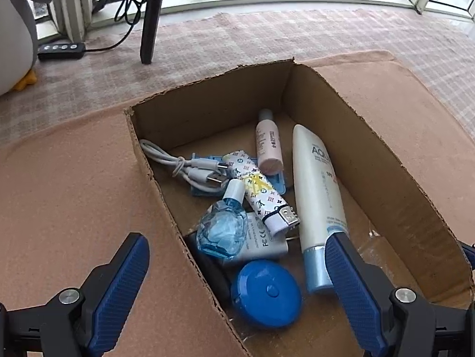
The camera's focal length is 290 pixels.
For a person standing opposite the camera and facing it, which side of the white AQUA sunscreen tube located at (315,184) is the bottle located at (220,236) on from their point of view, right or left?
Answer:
Right.
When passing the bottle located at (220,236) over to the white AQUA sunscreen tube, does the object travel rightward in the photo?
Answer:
Yes.
